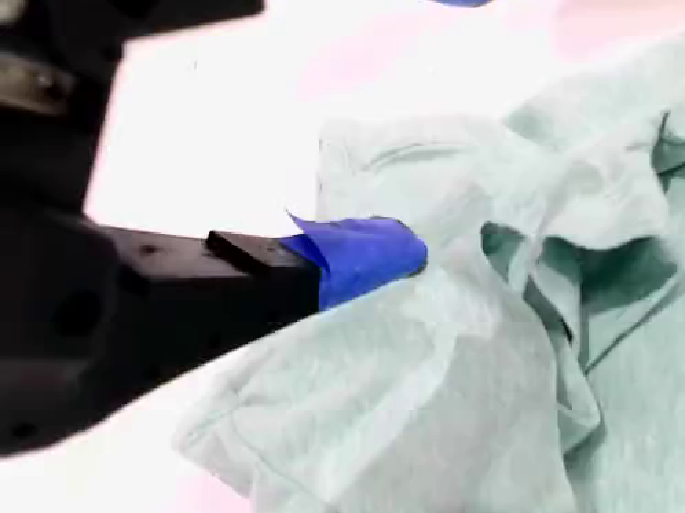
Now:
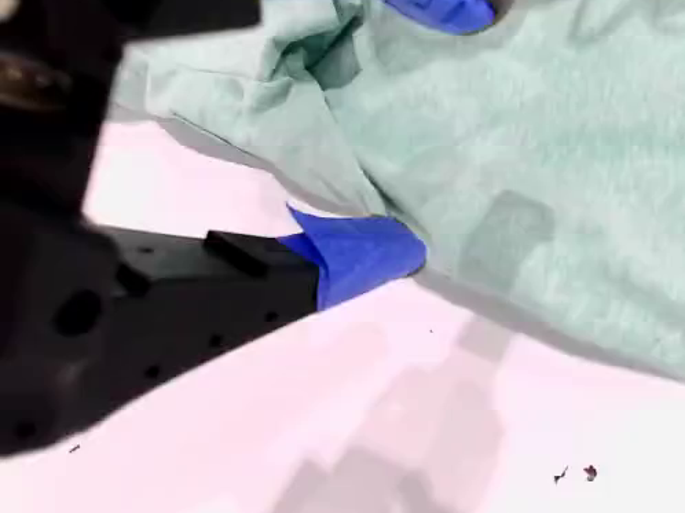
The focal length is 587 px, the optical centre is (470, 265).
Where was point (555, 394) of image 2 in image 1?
out of view
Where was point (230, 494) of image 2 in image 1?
out of view
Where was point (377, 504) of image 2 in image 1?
out of view
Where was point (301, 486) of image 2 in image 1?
out of view
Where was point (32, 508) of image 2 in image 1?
out of view
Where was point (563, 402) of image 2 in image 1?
out of view
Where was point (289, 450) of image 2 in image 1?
out of view
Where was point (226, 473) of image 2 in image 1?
out of view
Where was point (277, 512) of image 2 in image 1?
out of view
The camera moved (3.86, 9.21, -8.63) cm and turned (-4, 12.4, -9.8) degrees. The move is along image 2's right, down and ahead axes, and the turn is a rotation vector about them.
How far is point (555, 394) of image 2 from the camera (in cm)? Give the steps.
In image 1: out of view, so can't triangulate
Estimated depth: about 14.4 cm
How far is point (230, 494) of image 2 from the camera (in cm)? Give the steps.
In image 1: out of view, so can't triangulate
Estimated depth: about 17.0 cm
